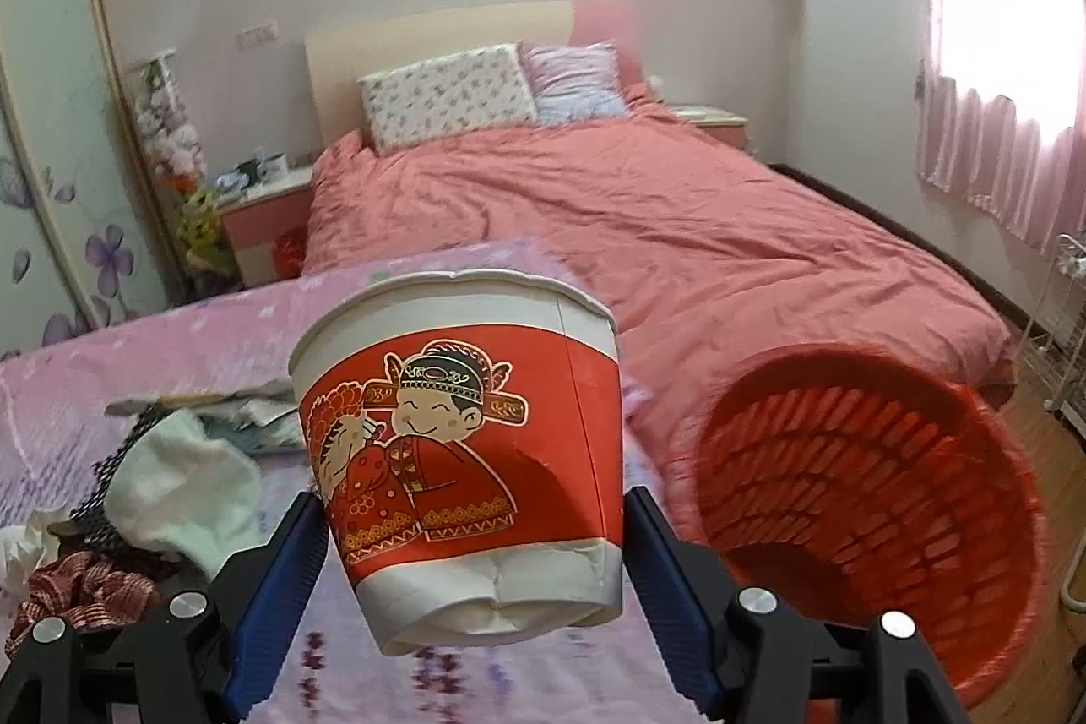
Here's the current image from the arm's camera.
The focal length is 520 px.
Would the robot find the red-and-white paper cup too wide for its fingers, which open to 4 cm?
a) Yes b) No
a) Yes
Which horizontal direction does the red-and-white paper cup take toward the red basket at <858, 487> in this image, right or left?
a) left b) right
b) right
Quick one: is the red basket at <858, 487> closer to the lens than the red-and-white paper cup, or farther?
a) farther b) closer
a) farther
